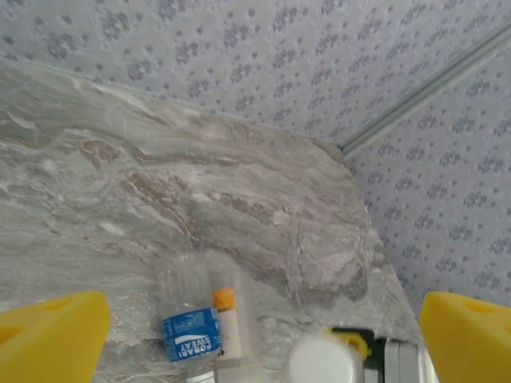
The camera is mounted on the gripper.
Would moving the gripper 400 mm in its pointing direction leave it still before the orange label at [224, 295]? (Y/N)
N

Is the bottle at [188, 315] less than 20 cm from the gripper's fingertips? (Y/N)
N

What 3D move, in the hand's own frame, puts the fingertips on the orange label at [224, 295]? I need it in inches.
Move 1.9 in to the left, 8.9 in down and 9.5 in forward.

